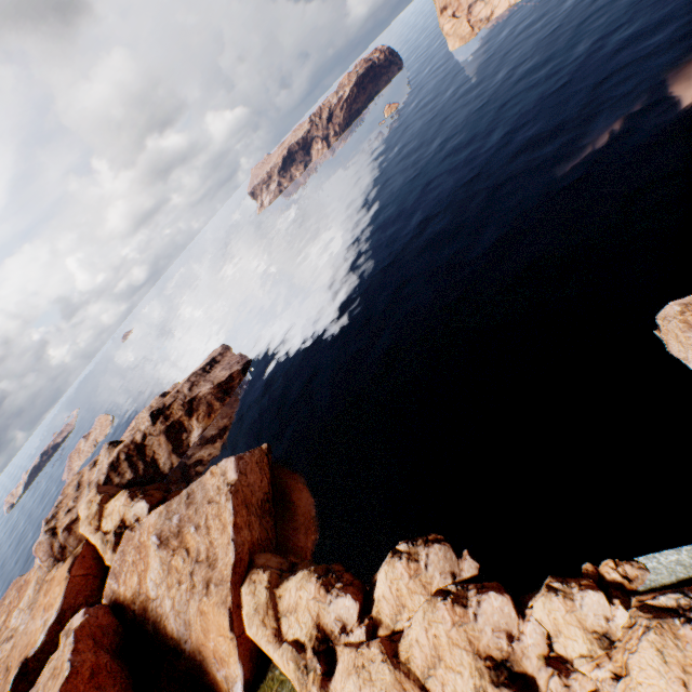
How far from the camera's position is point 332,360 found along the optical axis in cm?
5444

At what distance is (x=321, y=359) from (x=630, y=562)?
142 ft

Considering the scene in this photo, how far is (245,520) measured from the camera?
37.4m

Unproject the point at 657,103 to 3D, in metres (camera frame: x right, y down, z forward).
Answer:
(36.18, -28.15, 40.12)

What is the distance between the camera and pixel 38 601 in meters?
53.8

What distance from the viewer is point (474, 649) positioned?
20438 mm

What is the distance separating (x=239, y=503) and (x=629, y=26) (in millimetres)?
88162

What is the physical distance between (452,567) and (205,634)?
80.5 ft

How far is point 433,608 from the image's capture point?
2269cm

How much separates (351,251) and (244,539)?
57.2 m

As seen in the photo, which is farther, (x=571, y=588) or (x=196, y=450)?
(x=196, y=450)

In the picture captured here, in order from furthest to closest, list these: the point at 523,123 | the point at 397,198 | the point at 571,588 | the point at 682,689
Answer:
the point at 397,198 → the point at 523,123 → the point at 571,588 → the point at 682,689

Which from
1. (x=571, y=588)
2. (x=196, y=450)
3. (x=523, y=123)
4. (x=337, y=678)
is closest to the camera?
(x=571, y=588)

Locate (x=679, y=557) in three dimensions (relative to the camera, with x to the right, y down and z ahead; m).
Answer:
(18.36, 11.64, 19.05)

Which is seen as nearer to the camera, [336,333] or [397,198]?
[336,333]

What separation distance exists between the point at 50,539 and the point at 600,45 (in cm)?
12974

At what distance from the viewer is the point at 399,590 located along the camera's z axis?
86.5 ft

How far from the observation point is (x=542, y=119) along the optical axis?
179 feet

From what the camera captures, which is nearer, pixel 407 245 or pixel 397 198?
pixel 407 245

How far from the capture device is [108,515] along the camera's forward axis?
2306 inches

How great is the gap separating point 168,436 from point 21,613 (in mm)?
38828

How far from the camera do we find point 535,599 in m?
20.7

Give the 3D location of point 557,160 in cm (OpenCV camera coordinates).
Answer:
(2824, -2477, 4622)
